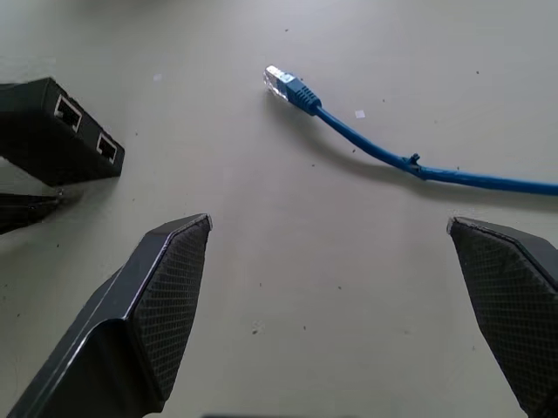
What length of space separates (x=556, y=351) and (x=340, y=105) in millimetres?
143

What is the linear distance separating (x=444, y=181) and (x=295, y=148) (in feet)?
0.230

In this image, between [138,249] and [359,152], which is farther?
[359,152]

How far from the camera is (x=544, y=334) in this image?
6.4 cm

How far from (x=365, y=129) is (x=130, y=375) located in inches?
5.75

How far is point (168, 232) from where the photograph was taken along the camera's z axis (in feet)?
0.258

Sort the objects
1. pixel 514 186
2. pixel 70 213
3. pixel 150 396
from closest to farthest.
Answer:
pixel 150 396 < pixel 514 186 < pixel 70 213

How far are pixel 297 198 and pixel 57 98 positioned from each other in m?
0.120

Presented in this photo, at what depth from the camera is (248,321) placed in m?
0.134

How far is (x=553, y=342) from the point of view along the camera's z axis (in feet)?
0.203

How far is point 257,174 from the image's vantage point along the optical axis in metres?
0.169

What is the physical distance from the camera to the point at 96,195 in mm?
184

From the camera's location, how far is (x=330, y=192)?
0.517 ft

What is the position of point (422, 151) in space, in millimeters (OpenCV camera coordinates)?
(68, -26, 157)

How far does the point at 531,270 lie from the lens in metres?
0.067

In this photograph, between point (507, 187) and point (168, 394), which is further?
point (507, 187)

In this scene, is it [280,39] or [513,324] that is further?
[280,39]

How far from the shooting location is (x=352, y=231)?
147mm

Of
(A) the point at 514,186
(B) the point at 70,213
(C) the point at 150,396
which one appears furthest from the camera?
(B) the point at 70,213

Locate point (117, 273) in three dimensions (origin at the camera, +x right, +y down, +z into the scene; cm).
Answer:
(-3.1, 1.3, 6.9)

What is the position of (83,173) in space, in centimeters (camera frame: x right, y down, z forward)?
(-10.3, -1.9, 18.4)

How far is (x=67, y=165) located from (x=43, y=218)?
1.26 inches
